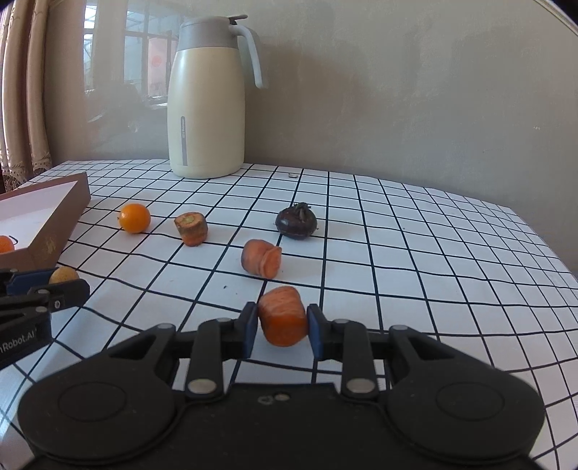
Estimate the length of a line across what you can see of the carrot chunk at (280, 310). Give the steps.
Physical size ≈ 3.3 cm
Edge pixels: (275, 287), (290, 346)
Size in pixels = sqrt((290 - 275)^2 + (346 - 287)^2) = 61 px
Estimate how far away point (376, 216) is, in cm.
34.6
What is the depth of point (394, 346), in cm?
8.0
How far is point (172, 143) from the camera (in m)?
0.400
